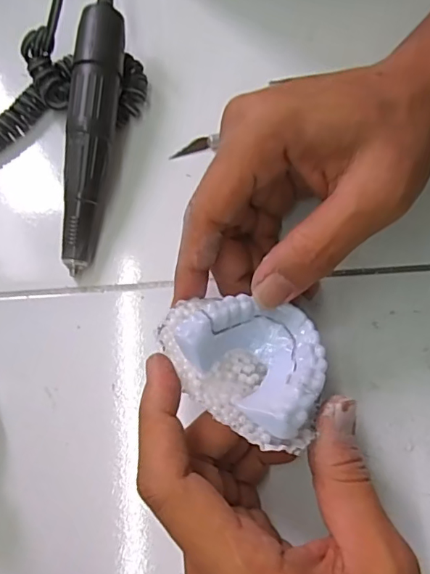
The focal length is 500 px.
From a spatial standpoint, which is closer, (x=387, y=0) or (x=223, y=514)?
(x=223, y=514)

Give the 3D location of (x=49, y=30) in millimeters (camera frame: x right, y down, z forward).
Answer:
(-97, -147, 296)

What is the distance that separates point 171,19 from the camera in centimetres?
34.4

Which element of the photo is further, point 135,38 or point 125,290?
point 135,38

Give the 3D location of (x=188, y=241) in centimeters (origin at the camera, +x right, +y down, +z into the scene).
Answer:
(-1.2, -2.0, 22.5)

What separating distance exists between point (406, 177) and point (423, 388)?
11.8cm

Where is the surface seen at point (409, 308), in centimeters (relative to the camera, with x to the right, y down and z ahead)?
(10.6, 1.3, 28.2)

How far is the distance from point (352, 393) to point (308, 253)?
93 mm

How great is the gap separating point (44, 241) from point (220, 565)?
206 mm

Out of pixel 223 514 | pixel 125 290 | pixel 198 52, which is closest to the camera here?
pixel 223 514

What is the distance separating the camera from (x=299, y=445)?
0.197 metres

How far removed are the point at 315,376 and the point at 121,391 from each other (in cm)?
10.9

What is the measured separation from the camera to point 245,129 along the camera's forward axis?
0.212 m

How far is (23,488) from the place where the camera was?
0.249 m

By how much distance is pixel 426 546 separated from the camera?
0.799 ft

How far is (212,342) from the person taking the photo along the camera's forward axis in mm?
215

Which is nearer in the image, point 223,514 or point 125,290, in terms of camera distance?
point 223,514

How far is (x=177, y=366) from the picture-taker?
0.685 feet

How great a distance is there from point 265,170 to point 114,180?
12.0 centimetres

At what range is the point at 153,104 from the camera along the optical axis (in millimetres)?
323

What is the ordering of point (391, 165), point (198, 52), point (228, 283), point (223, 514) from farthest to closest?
point (198, 52)
point (228, 283)
point (391, 165)
point (223, 514)

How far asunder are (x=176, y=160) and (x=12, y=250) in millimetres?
113

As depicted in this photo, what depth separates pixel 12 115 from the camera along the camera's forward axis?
30.4 cm
